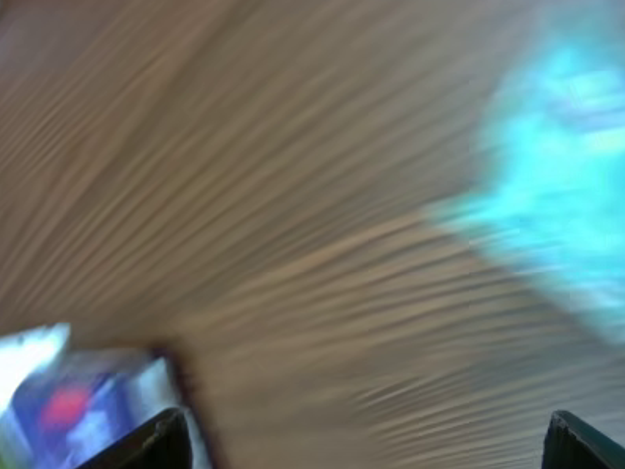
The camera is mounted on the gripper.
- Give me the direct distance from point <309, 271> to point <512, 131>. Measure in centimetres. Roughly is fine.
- Around 12 centimetres, point to point.
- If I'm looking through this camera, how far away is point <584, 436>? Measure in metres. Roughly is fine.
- Roughly 0.07 metres from the viewpoint.
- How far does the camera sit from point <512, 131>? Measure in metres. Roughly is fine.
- It's 0.18 metres away.
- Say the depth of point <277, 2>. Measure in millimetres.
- Somewhere near 227 millimetres.
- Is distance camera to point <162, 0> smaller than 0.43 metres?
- yes
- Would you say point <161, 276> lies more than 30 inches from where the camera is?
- no
